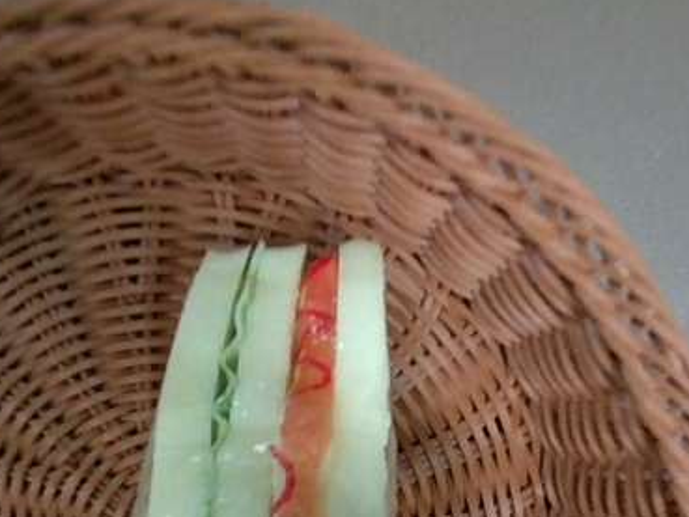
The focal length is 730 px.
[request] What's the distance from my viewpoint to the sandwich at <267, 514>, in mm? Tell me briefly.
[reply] Around 138 mm.
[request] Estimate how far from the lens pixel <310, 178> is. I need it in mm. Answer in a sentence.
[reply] It's about 194 mm away.
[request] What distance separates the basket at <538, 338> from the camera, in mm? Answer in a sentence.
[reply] Its depth is about 189 mm.
